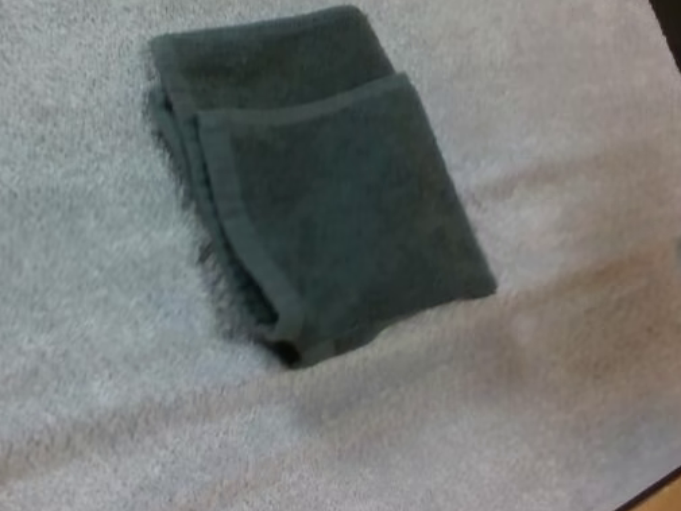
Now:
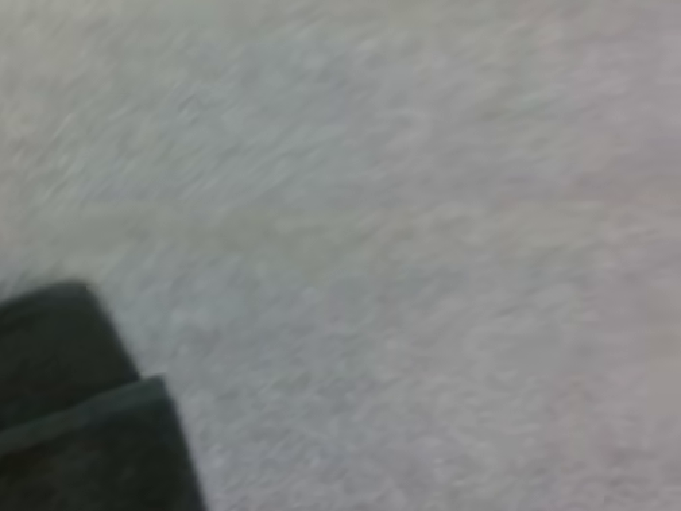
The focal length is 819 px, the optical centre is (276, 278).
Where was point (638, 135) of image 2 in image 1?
out of view
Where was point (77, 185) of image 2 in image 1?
out of view
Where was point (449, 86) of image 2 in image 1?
out of view
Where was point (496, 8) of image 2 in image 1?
out of view
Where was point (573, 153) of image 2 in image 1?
out of view
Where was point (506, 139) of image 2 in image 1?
out of view
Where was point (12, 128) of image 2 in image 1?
out of view
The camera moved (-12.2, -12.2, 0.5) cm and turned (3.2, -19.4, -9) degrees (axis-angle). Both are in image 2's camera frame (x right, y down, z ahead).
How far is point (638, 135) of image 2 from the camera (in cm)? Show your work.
Same point in image 1: out of view, so can't triangulate
Depth ≈ 36.3 cm
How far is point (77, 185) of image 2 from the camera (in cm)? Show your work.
Same point in image 1: out of view, so can't triangulate
Depth ≈ 30.4 cm
